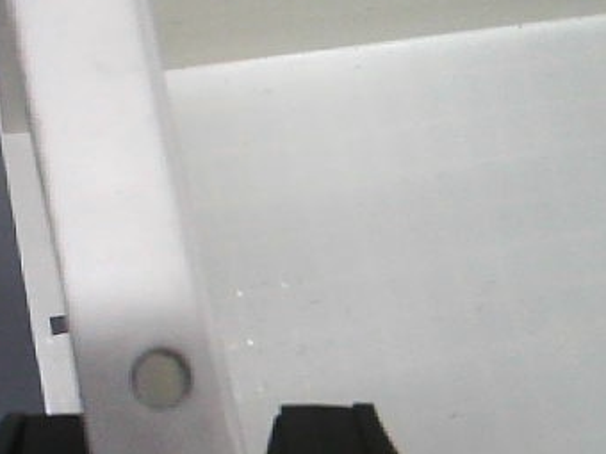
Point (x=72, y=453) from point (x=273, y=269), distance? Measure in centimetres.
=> 23.8 cm
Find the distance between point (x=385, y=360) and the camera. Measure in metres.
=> 0.333 m
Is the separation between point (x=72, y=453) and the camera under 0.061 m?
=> nope
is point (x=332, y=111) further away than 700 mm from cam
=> nope
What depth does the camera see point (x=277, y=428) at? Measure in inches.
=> 4.0 in
